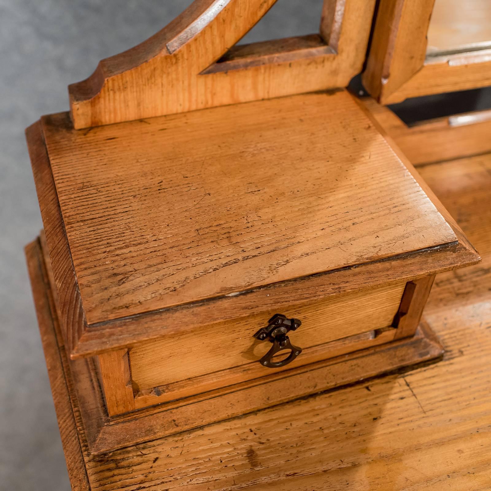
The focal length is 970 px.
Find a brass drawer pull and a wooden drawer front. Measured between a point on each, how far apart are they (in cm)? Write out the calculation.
Brass drawer pull: pixel (279, 340), depth ≈ 66.7 cm
Wooden drawer front: pixel (244, 352), depth ≈ 68.1 cm
Offset in the image plane ≈ 2.6 cm
Depth offset = 68.1 - 66.7 = 1.4 cm
Total distance = sqrt(offset in the image plane^2 + depth offset^2) = sqrt(2.6^2 + 1.4^2) = 3.0 cm
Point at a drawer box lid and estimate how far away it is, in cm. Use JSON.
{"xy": [227, 213], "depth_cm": 65.7}
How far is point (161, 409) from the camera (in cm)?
68.3
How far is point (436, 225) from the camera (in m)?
0.656
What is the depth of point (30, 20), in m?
0.888
